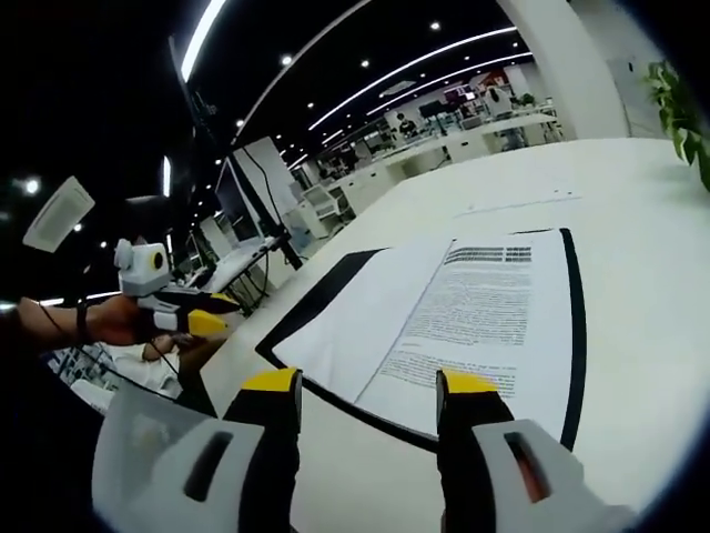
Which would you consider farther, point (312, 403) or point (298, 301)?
point (298, 301)

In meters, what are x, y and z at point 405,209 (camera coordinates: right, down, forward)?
(0.126, -0.187, 0.681)

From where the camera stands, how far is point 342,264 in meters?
0.546

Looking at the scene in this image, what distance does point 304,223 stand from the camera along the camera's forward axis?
412.7cm

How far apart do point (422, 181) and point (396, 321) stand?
0.800m

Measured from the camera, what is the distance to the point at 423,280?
325 mm

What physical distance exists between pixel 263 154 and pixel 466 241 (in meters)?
5.098

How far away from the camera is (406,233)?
0.519m

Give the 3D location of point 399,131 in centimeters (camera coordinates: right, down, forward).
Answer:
(85.2, -327.6, 475.0)

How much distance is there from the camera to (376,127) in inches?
192.74

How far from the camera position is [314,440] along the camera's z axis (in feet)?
0.621

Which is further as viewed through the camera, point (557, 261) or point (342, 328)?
point (342, 328)

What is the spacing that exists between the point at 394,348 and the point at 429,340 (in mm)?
40

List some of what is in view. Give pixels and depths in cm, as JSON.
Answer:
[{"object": "printed page", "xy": [477, 312], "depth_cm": 22.3}]

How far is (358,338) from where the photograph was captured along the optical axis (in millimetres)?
288

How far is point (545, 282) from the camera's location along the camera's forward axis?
19.9 centimetres

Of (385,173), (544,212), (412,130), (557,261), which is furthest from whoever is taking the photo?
(412,130)

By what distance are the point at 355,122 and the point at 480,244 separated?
6.070 m
